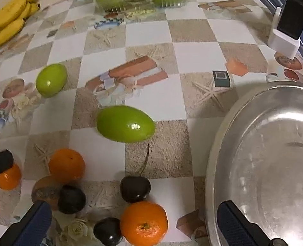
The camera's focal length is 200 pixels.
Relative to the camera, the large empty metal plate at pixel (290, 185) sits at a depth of sixteen centimetres.
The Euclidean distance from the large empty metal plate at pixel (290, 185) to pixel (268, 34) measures twenty-four centimetres.
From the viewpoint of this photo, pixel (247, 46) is twenty-five centimetres away.
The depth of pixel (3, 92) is twenty-seven centimetres.
